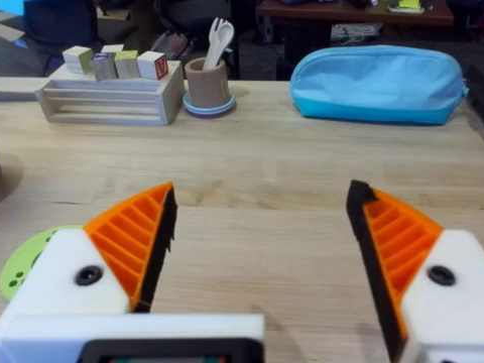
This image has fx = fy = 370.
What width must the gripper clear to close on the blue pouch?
0.101 m
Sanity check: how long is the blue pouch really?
0.241 m
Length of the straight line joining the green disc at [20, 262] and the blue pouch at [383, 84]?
0.469 m
